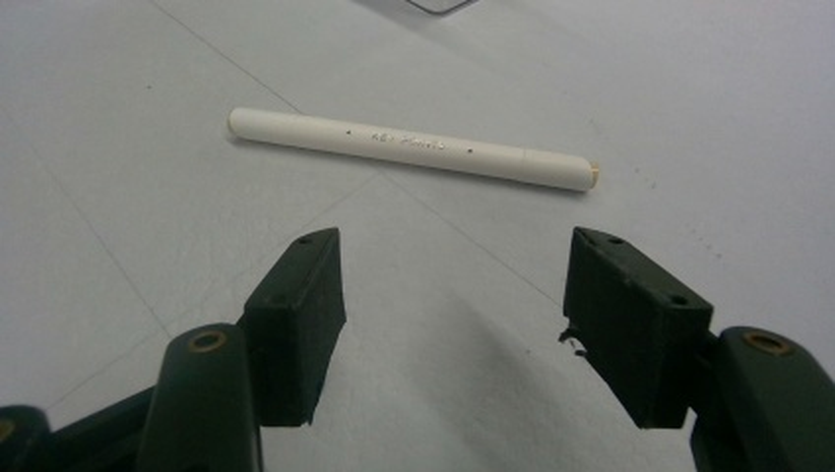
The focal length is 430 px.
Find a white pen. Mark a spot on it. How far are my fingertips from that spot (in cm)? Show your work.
Where the fingertips would meet: pixel (450, 260), depth ≈ 11.2 cm
White pen: pixel (410, 148), depth ≈ 16.5 cm
Ahead = object depth − fingertip depth = 16.5 − 11.2 = 5.3 cm
Right of the fingertips ≈ -1.1 cm
Down from the fingertips ≈ -4.0 cm
Straight-line distance = √(ahead² + right² + down²) = √(5.3² + (-1.1)² + (-4.0)²) = 6.7 cm
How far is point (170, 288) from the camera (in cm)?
14.0
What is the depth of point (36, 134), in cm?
18.2
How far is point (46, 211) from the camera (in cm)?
15.8
